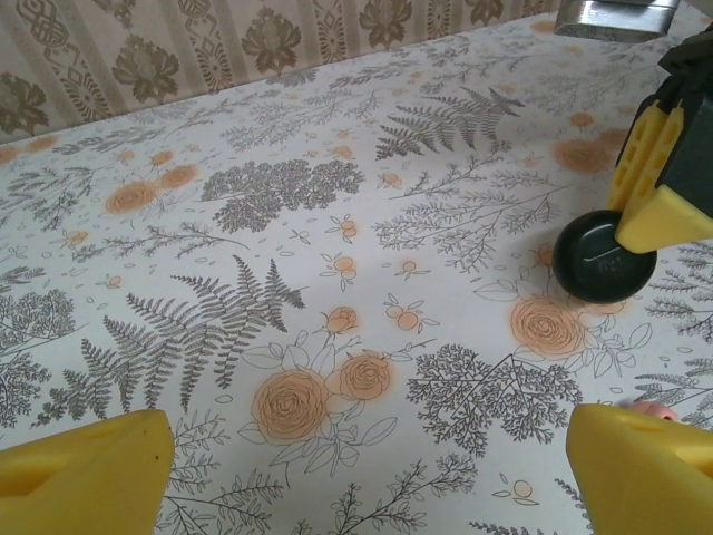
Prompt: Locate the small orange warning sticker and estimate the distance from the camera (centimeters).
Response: I don't see any small orange warning sticker in this image.

Prompt: Locate a black disc with one point.
Response: (601, 259)

